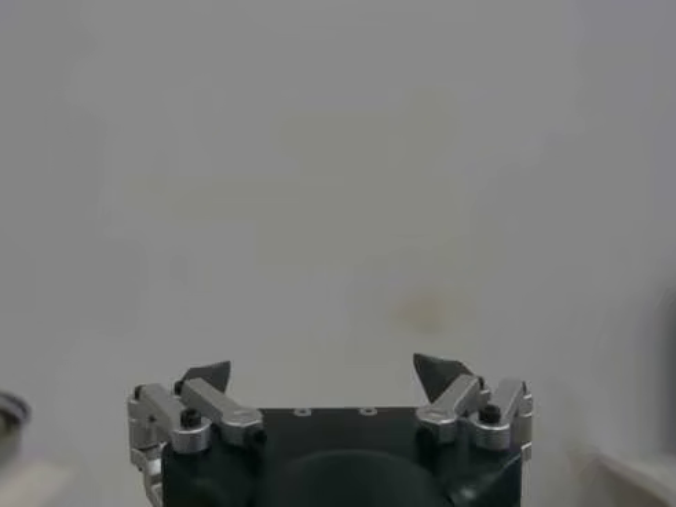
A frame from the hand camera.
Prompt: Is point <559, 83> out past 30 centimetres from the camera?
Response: yes

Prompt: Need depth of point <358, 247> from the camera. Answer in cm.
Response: 62.5 centimetres from the camera.

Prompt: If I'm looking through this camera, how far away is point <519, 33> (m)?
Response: 0.644 metres or so.

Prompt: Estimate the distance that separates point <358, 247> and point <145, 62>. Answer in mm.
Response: Looks like 397 millimetres.

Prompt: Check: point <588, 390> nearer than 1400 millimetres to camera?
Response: yes

